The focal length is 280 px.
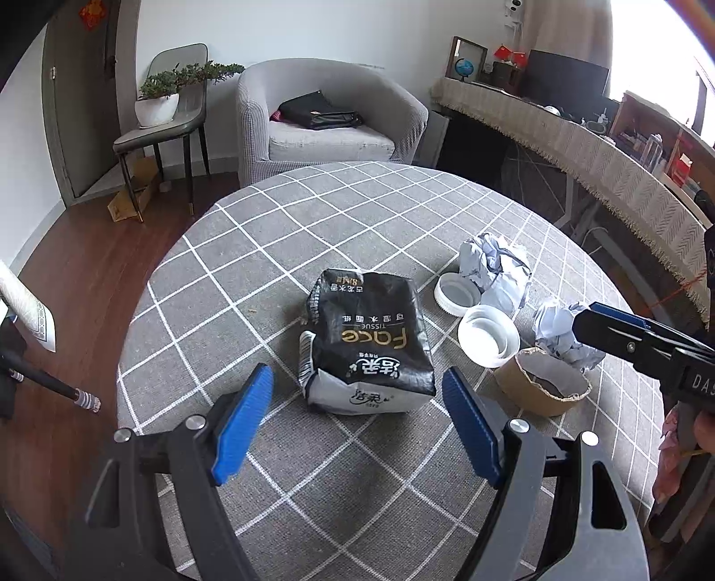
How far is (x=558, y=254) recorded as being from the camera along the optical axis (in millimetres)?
253

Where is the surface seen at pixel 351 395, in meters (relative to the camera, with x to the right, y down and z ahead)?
(-0.002, 0.040, 0.105)

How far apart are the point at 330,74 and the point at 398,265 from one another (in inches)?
53.24

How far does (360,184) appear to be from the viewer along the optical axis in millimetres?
268

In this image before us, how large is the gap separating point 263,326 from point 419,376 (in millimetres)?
84

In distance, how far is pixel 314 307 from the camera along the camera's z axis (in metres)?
0.137

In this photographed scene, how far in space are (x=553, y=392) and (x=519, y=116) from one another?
3.700ft

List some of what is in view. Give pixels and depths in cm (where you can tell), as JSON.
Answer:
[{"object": "brown cardboard ring", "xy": [539, 391]}, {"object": "round table", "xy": [268, 250], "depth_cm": 18.1}, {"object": "black tissue pack", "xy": [367, 344], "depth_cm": 11.9}]

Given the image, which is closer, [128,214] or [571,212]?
[571,212]

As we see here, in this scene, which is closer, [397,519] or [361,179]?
[397,519]

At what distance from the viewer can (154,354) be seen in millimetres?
116

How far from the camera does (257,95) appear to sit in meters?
0.662

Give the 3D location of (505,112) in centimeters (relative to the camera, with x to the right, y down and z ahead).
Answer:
(62.6, -76.7, 83.2)

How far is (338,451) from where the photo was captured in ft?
0.342

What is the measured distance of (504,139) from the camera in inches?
48.96

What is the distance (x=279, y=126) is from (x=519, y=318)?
110.9 centimetres

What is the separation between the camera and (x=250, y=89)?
26.05 inches

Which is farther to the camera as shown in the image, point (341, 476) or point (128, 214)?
point (128, 214)
